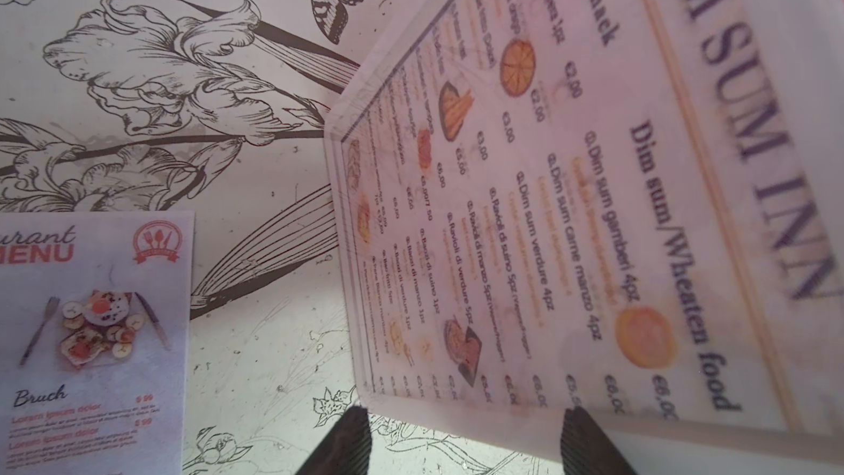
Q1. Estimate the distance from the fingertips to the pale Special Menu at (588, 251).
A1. 54 mm

